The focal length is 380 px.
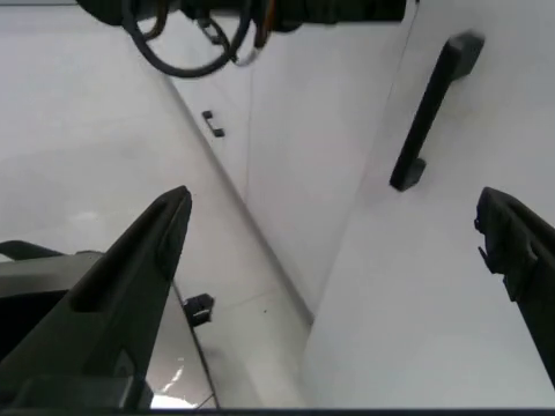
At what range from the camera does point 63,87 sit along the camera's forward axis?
134.4 cm

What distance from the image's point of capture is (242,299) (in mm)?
813

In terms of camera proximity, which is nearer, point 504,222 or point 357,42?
point 504,222

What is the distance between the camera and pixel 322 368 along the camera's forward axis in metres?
0.74

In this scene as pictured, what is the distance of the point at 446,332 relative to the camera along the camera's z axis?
373 mm

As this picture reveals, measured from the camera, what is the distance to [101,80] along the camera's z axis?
137.9 centimetres

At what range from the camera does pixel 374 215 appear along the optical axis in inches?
17.40

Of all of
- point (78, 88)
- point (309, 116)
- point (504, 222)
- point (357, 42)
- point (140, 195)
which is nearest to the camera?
point (504, 222)

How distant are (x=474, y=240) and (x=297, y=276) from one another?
0.46 m

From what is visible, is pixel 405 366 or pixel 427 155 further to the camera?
pixel 405 366

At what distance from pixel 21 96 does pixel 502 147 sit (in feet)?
4.89

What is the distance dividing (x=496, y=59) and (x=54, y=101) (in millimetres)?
1378

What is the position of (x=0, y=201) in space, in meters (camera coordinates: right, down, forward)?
(-0.687, -0.016, 0.995)

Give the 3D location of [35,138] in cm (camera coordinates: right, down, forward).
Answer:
(-70.7, -20.5, 116.2)

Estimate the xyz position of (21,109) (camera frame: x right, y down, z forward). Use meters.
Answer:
(-0.808, -0.314, 1.259)

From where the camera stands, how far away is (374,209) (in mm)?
438

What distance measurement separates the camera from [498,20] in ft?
0.79

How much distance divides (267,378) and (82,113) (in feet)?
3.34

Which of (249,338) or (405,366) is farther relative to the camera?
(249,338)

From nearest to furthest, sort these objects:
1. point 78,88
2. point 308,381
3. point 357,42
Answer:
1. point 357,42
2. point 308,381
3. point 78,88

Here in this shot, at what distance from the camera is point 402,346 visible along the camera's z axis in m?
0.46

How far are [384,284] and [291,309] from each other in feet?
1.22

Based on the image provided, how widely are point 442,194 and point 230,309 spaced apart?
1.886 ft
